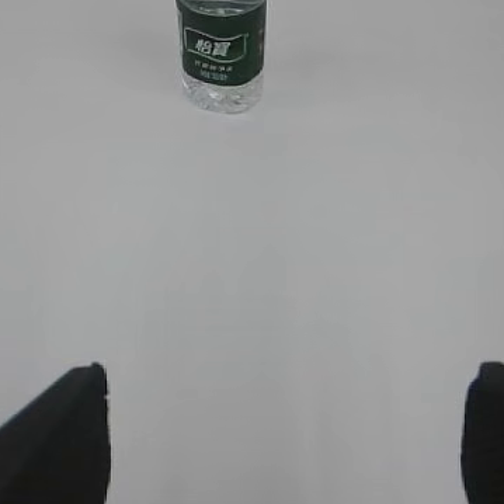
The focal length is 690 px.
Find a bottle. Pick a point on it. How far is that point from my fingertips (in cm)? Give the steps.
Where the fingertips would meet: at (282, 387), depth: about 12.1 cm
Bottle: at (222, 31), depth: about 44.5 cm
Ahead = object depth - fingertip depth = 44.5 - 12.1 = 32.4 cm
Right of the fingertips: about -4.2 cm
Down from the fingertips: about -16.1 cm
Straight-line distance = sqrt(ahead^2 + right^2 + down^2) = sqrt(32.4^2 + (-4.2)^2 + (-16.1)^2) = 36.4 cm
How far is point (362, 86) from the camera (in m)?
0.537
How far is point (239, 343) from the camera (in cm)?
38.1
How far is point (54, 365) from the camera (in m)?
0.362
